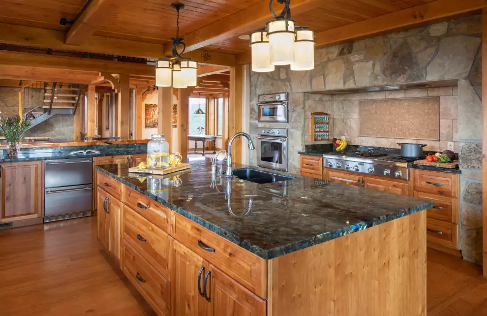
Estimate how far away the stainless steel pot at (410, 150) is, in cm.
414.5
